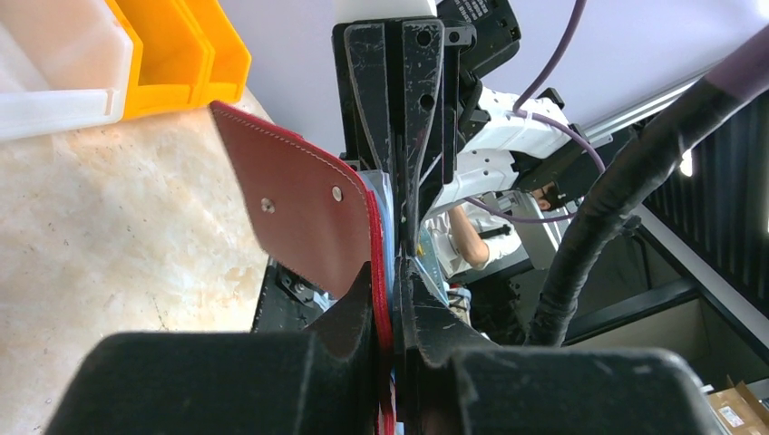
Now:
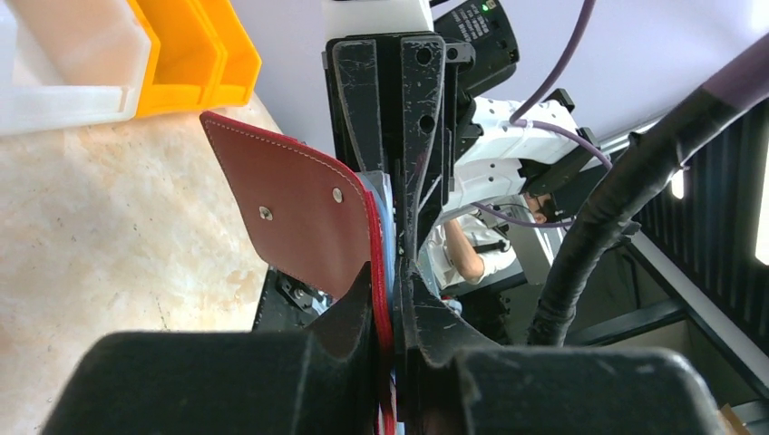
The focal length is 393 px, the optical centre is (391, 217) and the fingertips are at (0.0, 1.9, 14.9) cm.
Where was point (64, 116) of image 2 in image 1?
[50, 121]
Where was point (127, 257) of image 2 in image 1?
[121, 259]
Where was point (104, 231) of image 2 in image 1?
[97, 234]
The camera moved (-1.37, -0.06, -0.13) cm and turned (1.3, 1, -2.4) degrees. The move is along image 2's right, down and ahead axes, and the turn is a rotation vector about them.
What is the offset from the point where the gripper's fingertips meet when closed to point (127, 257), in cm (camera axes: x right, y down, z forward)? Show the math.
In image 1: (121, 259)
Lens distortion: small
With the camera's turn undone = (121, 259) rotated by (-1.3, -1, 2.4) degrees = (108, 257)
Parallax in x = 108 - 127 = -19 px
Pixels from centre = 108 - 391 = -283 px
Depth = (focal length * move right - pixels from centre * move ahead) / parallax = (393 * (-1.37) - (-283) * (-0.13)) / (-19) = (-538.41 - 36.79) / (-19) = -575.2 / (-19) = 30.3 cm
Right of the camera: about -20.6 cm
Down from the camera: about 3.1 cm
Offset = (right, down, depth) - fingertips = (-20.6, 3.1, 30.3) - (0.0, 1.9, 14.9) = (-20.6, 1.2, 15.4) cm
Would the fingertips close on that exact spot? no
